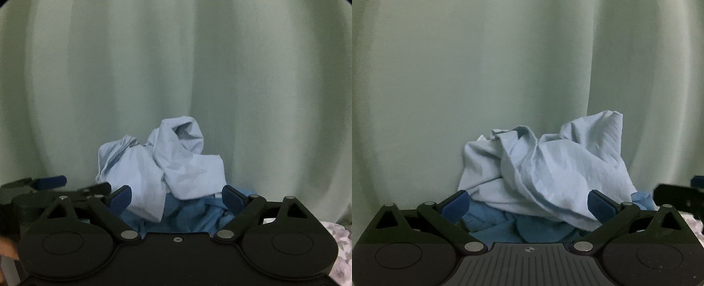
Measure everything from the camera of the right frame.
Prompt: how far the darker blue garment at x=507, y=228 from the green curtain at x=457, y=68
A: 2684 mm
B: 568 mm
C: 261 mm
D: 1234 mm
Response: C

Prompt: how far the crumpled pale shirt at x=544, y=168 from the surface at x=484, y=68
A: 426 mm
B: 235 mm
Response: B

Prompt: how far the surface at x=424, y=15 from the surface at x=604, y=191
A: 207 mm
B: 489 mm
C: 318 mm
Response: C

Prompt: how far the surface at x=538, y=65 from the surface at x=562, y=74
A: 65 mm
B: 91 mm
C: 46 mm
D: 128 mm
Response: C

Prompt: how far the surface at x=491, y=82 from the surface at x=482, y=127
A: 90 mm
B: 50 mm
C: 27 mm
D: 15 mm
Response: A

Prompt: Distance of the green curtain at x=457, y=68 from the lens?
A: 188 mm
B: 277 mm
C: 127 mm
D: 87 mm
Response: B

Prompt: How far back from the lens is the surface at x=538, y=65?
A: 314 mm
B: 88 mm
C: 46 mm
D: 166 mm
Response: A

Prompt: Who's closer to the camera, the crumpled pale shirt at x=544, y=168 or the darker blue garment at x=507, y=228?
A: the crumpled pale shirt
B: the darker blue garment
Response: A

